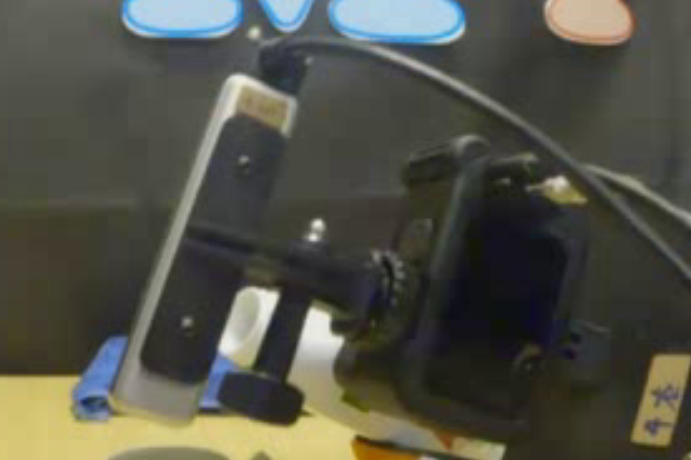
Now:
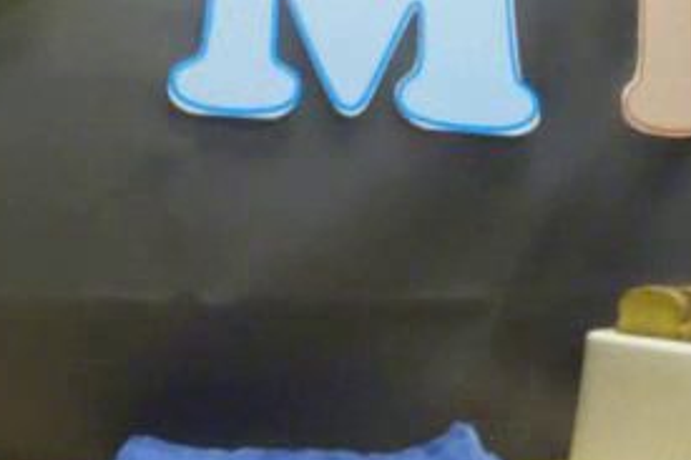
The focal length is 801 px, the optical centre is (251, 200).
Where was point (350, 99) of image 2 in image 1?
[287, 17]
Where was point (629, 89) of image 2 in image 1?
[552, 1]
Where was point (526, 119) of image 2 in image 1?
[452, 29]
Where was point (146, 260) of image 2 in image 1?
[111, 171]
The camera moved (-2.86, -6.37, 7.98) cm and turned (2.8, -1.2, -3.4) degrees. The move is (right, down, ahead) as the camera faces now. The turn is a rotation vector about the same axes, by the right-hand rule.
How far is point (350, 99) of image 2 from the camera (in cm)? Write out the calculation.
Match in image 1: (287, 17)
Lens distortion: too large to triangulate
Depth by eye ≈ 77.0 cm
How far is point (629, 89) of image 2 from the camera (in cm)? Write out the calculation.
Match in image 1: (552, 1)
Lens distortion: too large to triangulate
Depth by eye ≈ 83.9 cm
